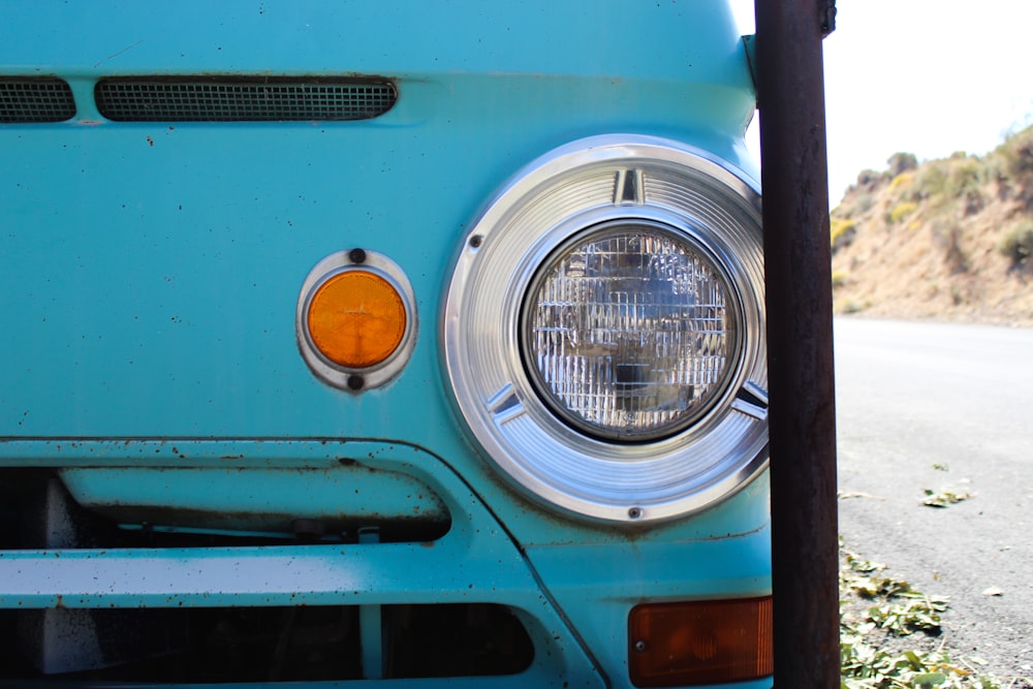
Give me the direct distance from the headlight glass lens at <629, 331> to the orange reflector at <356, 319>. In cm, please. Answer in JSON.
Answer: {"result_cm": 22}
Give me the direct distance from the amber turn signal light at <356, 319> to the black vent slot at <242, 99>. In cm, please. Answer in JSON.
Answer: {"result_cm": 20}
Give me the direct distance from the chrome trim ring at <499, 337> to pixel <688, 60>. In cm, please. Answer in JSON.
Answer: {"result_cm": 27}
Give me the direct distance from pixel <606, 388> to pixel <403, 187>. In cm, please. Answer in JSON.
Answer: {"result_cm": 23}
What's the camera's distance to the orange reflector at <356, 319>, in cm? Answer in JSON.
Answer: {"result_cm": 113}
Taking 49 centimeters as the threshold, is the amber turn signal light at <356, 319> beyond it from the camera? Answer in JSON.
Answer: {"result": true}
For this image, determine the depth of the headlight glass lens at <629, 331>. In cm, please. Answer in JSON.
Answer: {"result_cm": 113}
